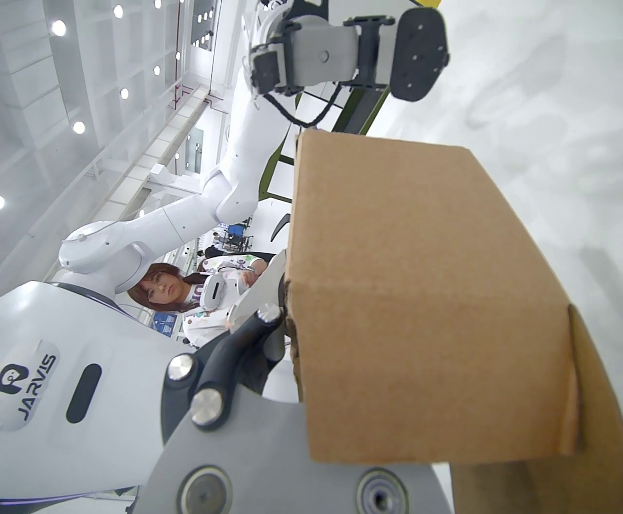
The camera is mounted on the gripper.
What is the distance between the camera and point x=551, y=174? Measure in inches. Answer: 7.5 inches.
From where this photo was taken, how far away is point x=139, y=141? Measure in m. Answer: 5.330 metres.
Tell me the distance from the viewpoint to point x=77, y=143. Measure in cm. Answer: 392.4 centimetres.
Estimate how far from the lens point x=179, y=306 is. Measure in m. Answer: 0.994 metres.
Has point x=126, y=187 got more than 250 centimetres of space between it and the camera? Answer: Yes.
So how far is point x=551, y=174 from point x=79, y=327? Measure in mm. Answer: 572 millimetres.
